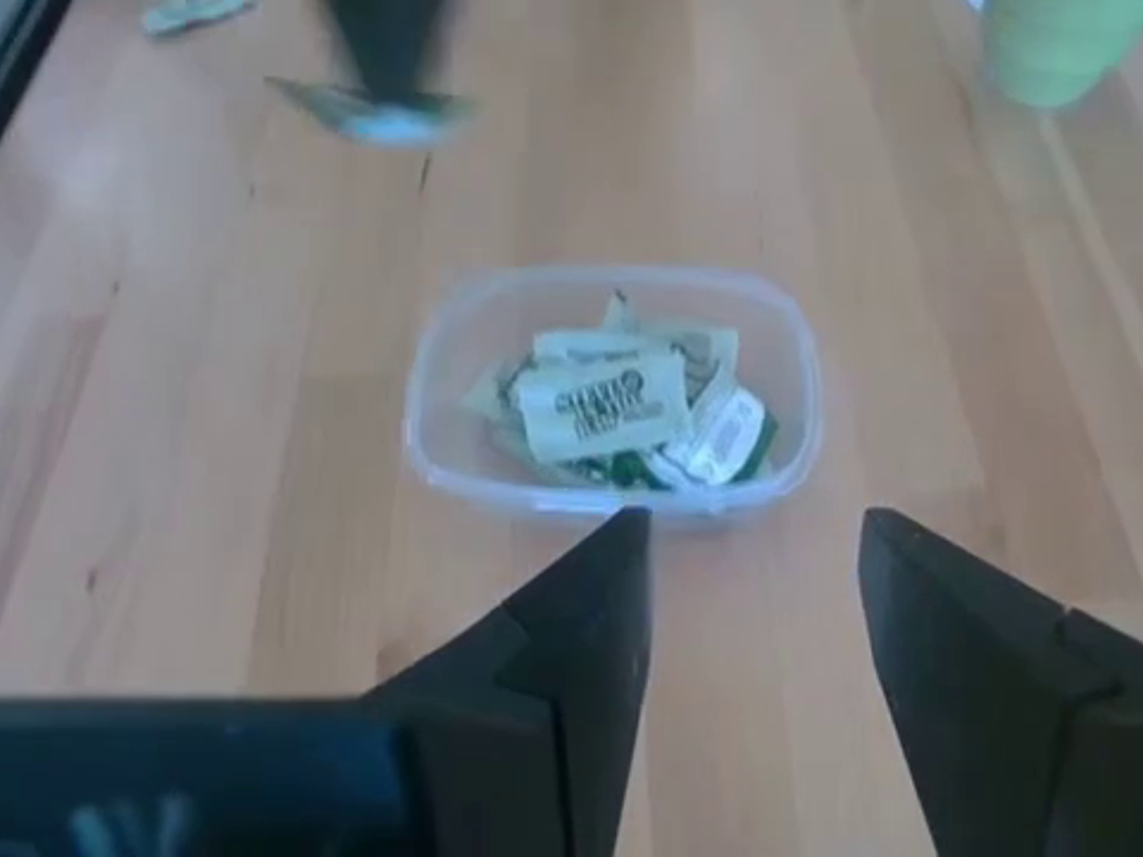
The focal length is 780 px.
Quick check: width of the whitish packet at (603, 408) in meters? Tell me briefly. About 0.033m, judging by the image.
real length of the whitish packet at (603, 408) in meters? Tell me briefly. around 0.059m
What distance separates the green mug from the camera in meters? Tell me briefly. Roughly 0.373m.
